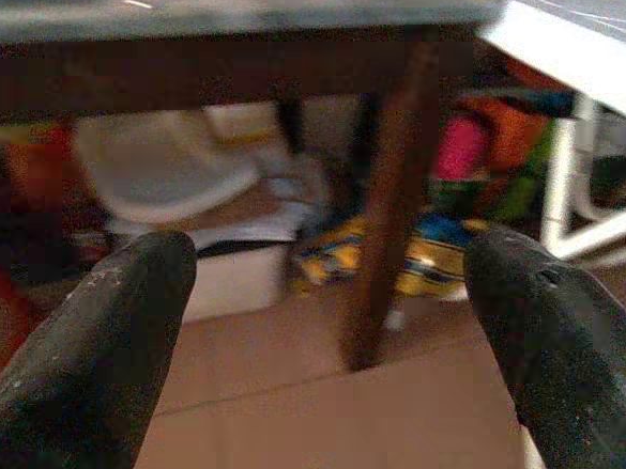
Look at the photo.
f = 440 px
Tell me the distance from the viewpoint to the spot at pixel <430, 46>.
17 inches

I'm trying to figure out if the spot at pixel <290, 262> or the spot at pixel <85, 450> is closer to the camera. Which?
the spot at pixel <85, 450>

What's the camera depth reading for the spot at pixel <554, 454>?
3 inches

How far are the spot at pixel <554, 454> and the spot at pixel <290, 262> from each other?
34 inches

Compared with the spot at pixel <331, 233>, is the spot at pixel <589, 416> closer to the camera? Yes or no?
yes

